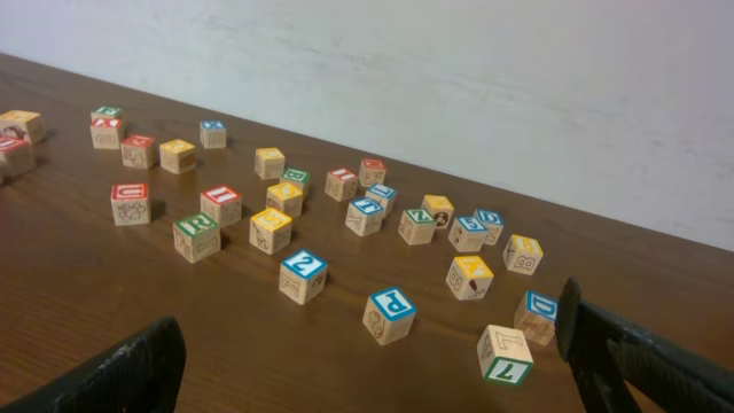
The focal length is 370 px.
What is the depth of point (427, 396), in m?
0.270
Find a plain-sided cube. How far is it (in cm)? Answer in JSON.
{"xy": [502, 351], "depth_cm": 27.9}
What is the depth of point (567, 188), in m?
0.580
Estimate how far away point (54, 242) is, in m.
0.326
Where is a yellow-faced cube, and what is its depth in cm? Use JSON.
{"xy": [470, 277], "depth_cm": 35.0}
